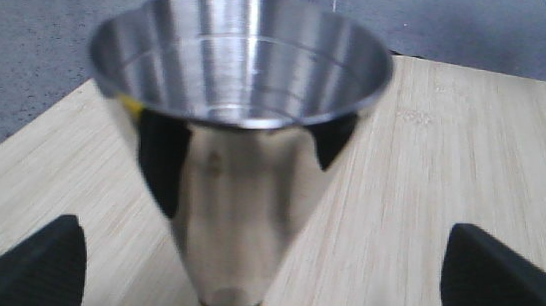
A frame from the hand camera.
in-plane offset from the gripper's centerline to the jigger at pixel (241, 94): 0.5 centimetres to the left, then 4.0 centimetres up
camera-to-jigger at pixel (241, 94) distance: 10.0 centimetres
